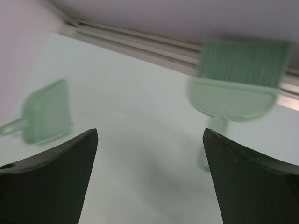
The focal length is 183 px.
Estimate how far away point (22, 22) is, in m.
0.47
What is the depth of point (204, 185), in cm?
24.7
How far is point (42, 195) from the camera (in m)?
0.07
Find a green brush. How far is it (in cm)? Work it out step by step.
Pixel: (238, 88)
Edges: (198, 69), (277, 96)
Size in the image = √((277 − 198)² + (96 − 69)²) = 83 px
Actual size ≈ 12.1 cm
Distance from the camera = focal length × actual size ÷ size in the image = 183 × 12.1 ÷ 83 = 26.7 cm
